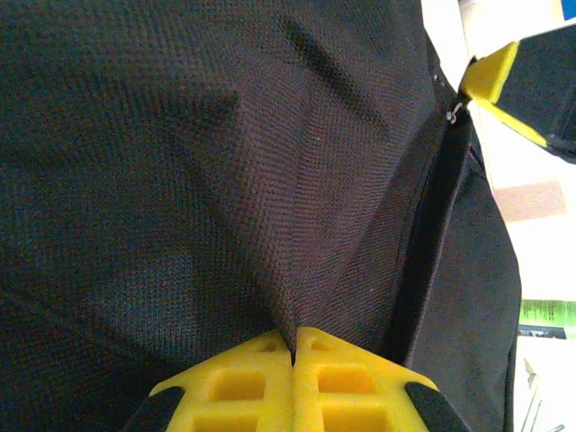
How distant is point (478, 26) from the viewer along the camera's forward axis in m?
0.653

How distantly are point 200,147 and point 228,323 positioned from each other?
0.143ft

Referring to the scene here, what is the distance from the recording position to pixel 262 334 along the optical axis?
0.086 metres

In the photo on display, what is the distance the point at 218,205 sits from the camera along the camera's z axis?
76 millimetres

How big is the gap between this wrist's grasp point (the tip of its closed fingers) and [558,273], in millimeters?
716

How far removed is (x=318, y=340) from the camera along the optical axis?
0.082 metres

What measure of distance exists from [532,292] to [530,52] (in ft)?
2.024

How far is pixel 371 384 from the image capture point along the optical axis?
0.220ft

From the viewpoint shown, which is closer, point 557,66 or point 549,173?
point 557,66

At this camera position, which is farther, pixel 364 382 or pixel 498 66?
pixel 498 66

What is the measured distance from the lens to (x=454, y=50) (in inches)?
21.34

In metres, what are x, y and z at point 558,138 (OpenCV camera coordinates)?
(0.136, -0.039, 0.176)

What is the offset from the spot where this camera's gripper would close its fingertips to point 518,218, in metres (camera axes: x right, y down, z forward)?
(0.425, -0.030, 0.556)

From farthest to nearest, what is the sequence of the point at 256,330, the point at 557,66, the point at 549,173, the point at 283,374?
1. the point at 549,173
2. the point at 557,66
3. the point at 256,330
4. the point at 283,374

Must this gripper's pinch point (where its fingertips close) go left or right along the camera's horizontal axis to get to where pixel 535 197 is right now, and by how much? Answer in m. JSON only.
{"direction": "right", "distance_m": 0.442}

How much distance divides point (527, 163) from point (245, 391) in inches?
28.37

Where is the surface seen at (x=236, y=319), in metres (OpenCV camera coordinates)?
(-0.013, 0.026, 0.088)

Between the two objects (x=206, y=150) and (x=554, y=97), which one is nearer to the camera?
(x=206, y=150)

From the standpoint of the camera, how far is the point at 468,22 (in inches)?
26.09

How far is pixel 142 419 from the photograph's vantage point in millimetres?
55

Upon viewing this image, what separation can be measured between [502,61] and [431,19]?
1.175ft

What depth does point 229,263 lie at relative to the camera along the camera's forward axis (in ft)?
0.269

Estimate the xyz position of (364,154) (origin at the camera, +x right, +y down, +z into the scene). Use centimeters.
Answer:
(2.6, -2.1, 12.3)

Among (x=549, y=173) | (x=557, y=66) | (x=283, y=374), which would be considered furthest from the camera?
(x=549, y=173)

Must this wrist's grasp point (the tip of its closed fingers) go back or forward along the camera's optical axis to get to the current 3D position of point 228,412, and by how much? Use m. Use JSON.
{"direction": "back", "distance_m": 0.035}
